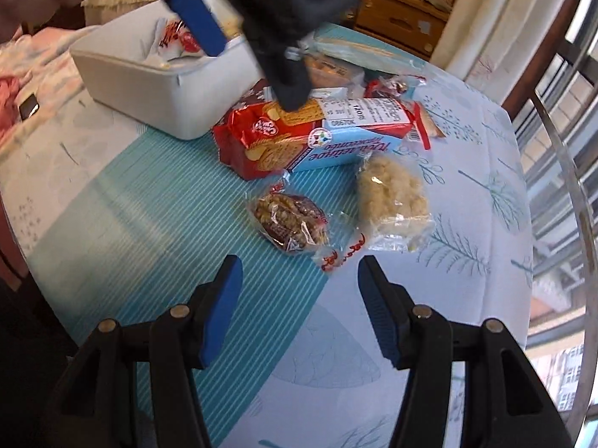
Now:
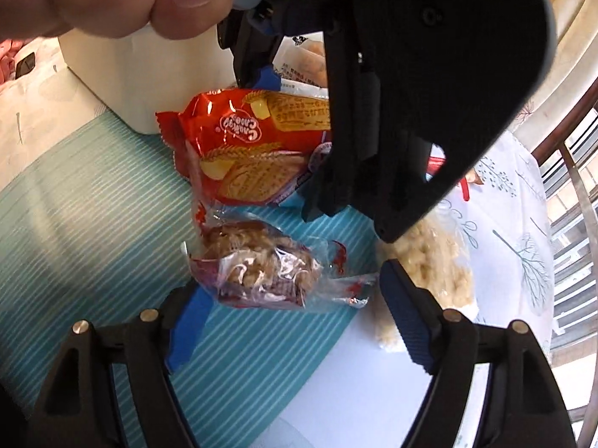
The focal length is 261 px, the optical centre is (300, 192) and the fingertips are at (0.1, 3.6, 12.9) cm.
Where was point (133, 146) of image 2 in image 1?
[180, 150]
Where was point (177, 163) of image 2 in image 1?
[222, 155]
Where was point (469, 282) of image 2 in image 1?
[424, 201]
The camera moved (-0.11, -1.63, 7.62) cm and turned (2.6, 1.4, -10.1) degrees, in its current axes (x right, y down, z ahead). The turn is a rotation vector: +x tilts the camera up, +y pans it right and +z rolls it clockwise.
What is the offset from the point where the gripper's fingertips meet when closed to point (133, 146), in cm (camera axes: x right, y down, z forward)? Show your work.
Match in image 1: (180, 150)
Lens distortion: too large to triangulate
Depth by eye ≈ 15.1 cm
Right of the camera ≈ -11.5 cm
Down from the camera ≈ -3.2 cm
From the fingertips = (right, down, depth) - fingertips = (-11.5, -3.2, 15.1) - (0.1, 3.6, 12.9) = (-11.6, -6.8, 2.2) cm
Between the fingers? no
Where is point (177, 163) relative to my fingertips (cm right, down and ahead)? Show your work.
Match in image 1: (222, 155)
Lens distortion: too large to triangulate
Depth by eye ≈ 11.3 cm
Right of the camera ≈ -5.8 cm
Down from the camera ≈ -1.4 cm
From the fingertips = (right, down, depth) - fingertips = (-5.8, -1.4, 11.3) - (0.1, 3.6, 12.9) = (-5.9, -5.0, -1.6) cm
Between the fingers? no
